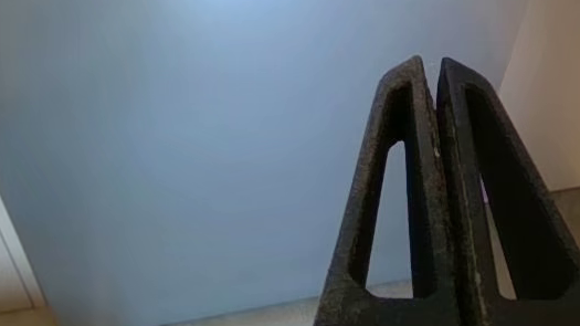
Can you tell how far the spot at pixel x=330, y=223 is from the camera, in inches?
Estimated at 40.4 in.
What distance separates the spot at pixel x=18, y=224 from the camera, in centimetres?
It's 92.9 cm away.
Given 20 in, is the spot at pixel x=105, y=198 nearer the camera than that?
no
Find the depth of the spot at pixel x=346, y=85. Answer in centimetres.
Estimated at 85.2 cm.
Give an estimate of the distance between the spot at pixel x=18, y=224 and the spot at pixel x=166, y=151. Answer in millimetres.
Best guess: 210 mm.
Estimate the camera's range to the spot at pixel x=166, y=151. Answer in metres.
About 0.880 m.
